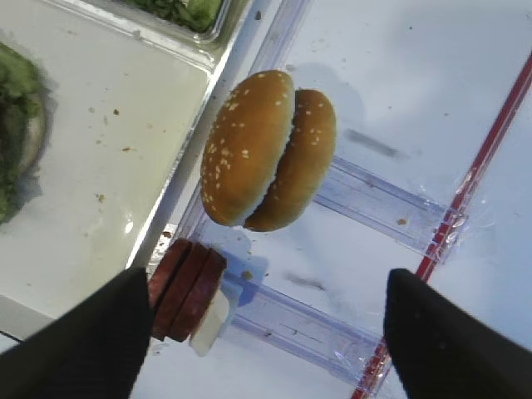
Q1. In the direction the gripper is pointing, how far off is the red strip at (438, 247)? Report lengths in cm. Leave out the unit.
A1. 16.0

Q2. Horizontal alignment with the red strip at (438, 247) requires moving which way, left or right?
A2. right

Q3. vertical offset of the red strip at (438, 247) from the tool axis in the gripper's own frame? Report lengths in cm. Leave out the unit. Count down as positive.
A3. 7.5

